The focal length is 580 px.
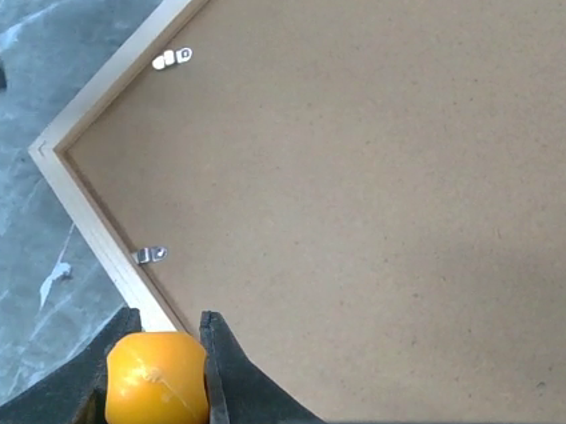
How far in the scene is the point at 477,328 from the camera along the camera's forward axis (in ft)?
0.850

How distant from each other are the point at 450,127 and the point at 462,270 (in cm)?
6.4

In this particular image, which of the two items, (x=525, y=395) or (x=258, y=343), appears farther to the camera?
(x=258, y=343)

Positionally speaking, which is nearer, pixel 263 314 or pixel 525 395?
pixel 525 395

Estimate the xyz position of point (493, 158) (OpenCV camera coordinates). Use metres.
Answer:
(0.089, -0.023, 0.268)

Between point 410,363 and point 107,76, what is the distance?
22.5 centimetres

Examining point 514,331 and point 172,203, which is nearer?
point 514,331

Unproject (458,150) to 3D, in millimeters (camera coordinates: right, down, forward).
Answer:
(76, -27, 273)

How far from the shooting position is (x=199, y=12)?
0.331m

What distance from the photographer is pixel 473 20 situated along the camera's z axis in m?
0.285

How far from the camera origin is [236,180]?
0.995ft

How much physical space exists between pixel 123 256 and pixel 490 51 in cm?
20.2

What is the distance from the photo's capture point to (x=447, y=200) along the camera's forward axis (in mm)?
270

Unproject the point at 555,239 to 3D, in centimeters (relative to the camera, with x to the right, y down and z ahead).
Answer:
(10.9, 1.2, 25.4)

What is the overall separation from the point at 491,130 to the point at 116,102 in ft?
0.658

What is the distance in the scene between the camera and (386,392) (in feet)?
0.872

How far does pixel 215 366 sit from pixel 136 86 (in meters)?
0.266

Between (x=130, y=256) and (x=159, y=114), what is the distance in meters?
0.083

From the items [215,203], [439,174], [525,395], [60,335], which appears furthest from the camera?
[60,335]

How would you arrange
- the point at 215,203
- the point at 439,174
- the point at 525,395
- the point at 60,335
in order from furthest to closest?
1. the point at 60,335
2. the point at 215,203
3. the point at 439,174
4. the point at 525,395

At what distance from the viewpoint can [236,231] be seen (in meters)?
0.298

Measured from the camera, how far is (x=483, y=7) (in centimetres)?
28.5

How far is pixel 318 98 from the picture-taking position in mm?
298
